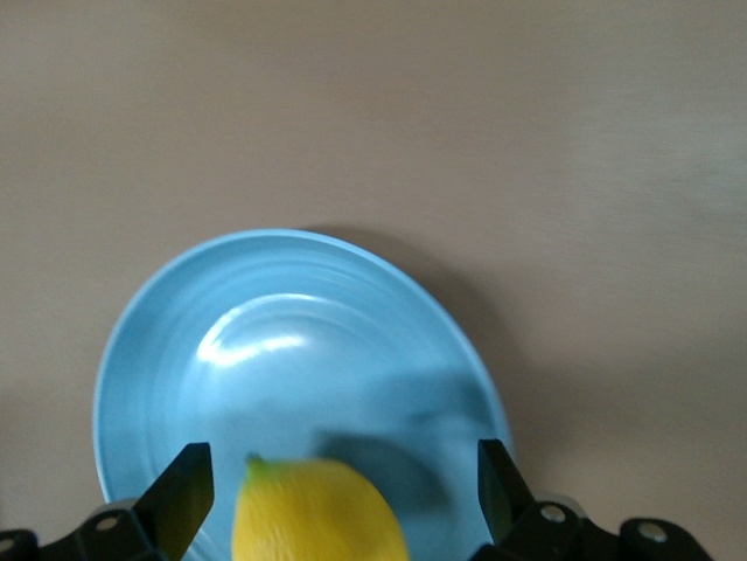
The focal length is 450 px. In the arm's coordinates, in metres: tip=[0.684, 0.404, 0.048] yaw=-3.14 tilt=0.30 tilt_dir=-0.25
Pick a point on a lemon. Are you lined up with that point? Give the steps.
Lemon: pixel (305, 508)
Going straight down, the gripper lands at: (377, 411)
Gap right in the image ≈ -0.011 m
Gap up in the image ≈ -0.018 m
Image right, in the arm's axes = (cos(yaw), sin(yaw)) = (cos(-3.14), sin(-3.14)) = (-1.000, -0.002)
Image up, in the arm's axes = (-sin(yaw), cos(yaw)) = (0.002, -1.000)
Move = gap right × image right + gap up × image up = -0.011 × (-1.000, -0.002) + (-0.018) × (0.002, -1.000) = (0.011, 0.018) m
New position = tip + move = (0.684, 0.404) + (0.011, 0.018) = (0.695, 0.422) m
Length of the move = √(0.011² + 0.018²) = 0.021 m
Lined up (within 0.02 m)? 0.021 ≥ 0.02, so no
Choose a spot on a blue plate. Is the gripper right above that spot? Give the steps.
Blue plate: pixel (276, 344)
Going straight down, the gripper lands at: (377, 411)
Gap right in the image ≈ -0.050 m
Gap up in the image ≈ 0.028 m
Image right, in the arm's axes = (cos(yaw), sin(yaw)) = (cos(-3.14), sin(-3.14)) = (-1.000, -0.002)
Image up, in the arm's axes = (-sin(yaw), cos(yaw)) = (0.002, -1.000)
Move = gap right × image right + gap up × image up = -0.050 × (-1.000, -0.002) + 0.028 × (0.002, -1.000) = (0.050, -0.028) m
New position = tip + move = (0.684, 0.404) + (0.050, -0.028) = (0.734, 0.376) m
Length of the move = √(0.050² + (-0.028)²) = 0.057 m
Lined up (within 0.02 m)? 0.057 ≥ 0.02, so no
